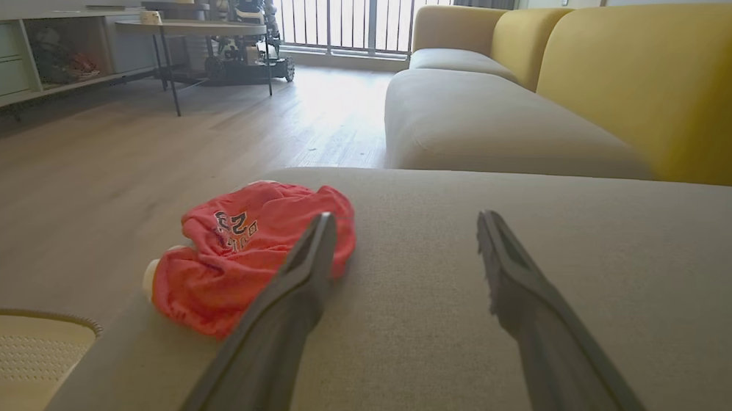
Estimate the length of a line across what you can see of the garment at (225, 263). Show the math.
Real size: about 17.7 cm
Edge pixels: (152, 302), (347, 200)
Size in pixels = sqrt((347 - 152)^2 + (302 - 200)^2) = 220 px
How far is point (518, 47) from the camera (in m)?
2.07
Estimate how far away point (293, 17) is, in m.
3.92
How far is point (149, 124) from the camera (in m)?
1.81
